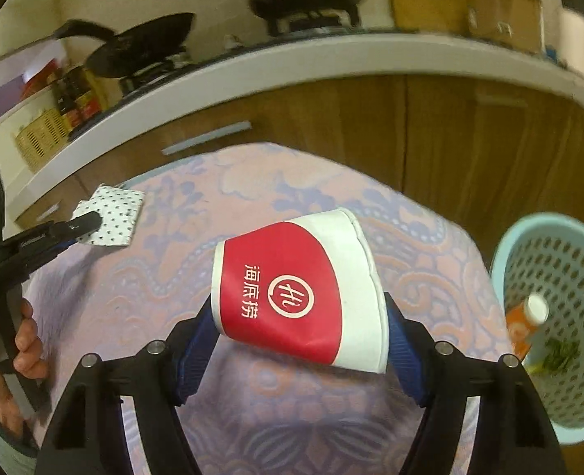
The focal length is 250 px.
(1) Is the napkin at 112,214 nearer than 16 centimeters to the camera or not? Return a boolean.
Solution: False
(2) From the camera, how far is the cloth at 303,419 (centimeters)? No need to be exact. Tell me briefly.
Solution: The depth of the cloth at 303,419 is 10 centimeters.
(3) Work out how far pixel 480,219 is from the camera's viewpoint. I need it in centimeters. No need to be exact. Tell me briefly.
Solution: Measured from the camera, pixel 480,219 is 48 centimeters away.
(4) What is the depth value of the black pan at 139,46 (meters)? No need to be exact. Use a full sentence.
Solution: From where the picture was taken, the black pan at 139,46 is about 0.34 meters away.
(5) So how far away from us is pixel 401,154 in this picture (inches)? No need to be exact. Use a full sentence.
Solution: Relative to the camera, pixel 401,154 sits at a depth of 14 inches.
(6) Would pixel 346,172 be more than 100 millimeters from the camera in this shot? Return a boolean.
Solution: True
